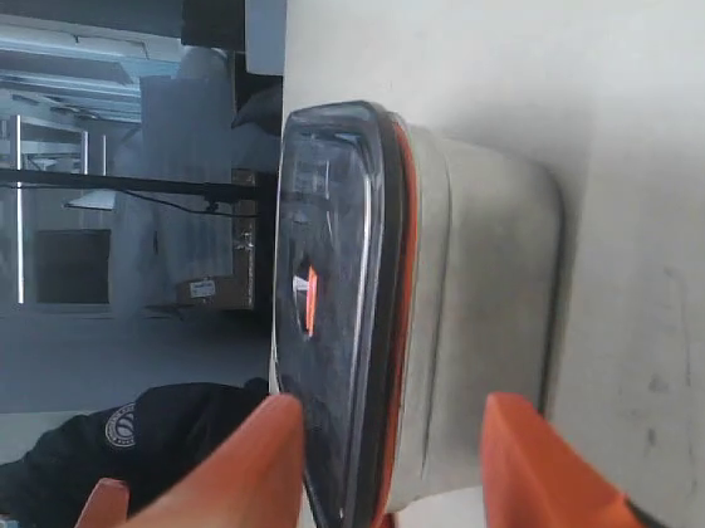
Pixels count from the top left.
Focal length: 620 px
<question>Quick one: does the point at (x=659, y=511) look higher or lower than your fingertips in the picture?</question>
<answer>lower</answer>
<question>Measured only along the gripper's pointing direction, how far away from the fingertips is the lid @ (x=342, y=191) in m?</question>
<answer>approximately 0.106 m</answer>
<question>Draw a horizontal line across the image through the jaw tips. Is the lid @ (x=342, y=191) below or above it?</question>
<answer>above</answer>
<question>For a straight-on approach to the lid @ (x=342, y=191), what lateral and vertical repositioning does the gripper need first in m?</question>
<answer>0.018 m to the left and 0.025 m up</answer>
